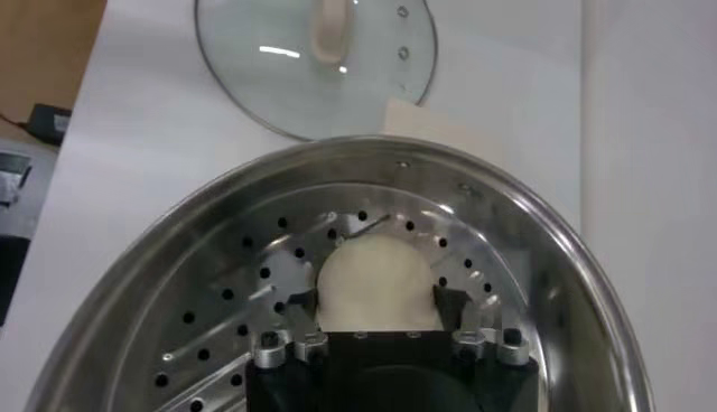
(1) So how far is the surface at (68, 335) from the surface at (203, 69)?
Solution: 334 millimeters
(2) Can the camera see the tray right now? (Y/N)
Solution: Y
